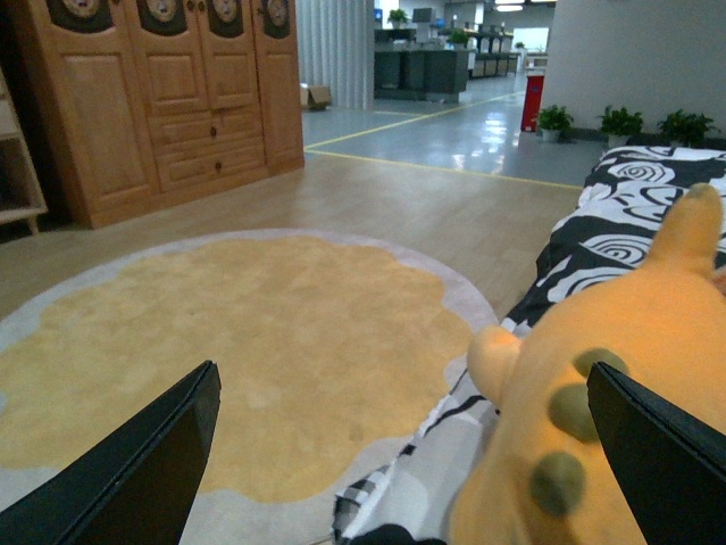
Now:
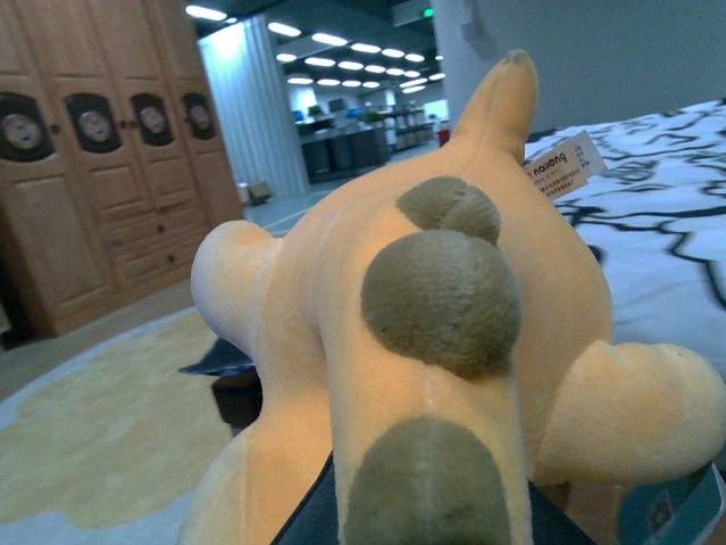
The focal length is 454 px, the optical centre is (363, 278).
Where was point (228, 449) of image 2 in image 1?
moved
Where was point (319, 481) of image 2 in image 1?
on the gripper
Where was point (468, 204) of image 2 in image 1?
moved
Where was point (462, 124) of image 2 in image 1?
moved
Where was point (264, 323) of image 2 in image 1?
moved
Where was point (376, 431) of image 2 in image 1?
moved
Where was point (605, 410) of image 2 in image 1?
out of view
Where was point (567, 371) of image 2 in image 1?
out of view
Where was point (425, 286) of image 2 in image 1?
moved
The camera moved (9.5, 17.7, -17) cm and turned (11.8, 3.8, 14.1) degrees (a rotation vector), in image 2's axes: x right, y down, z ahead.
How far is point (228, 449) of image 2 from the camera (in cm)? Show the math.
Same point in image 1: it moved, so can't triangulate
Depth ≈ 11.8 cm
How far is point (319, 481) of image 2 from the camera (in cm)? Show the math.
Same point in image 1: it moves with the camera, so can't triangulate
Depth ≈ 7.4 cm
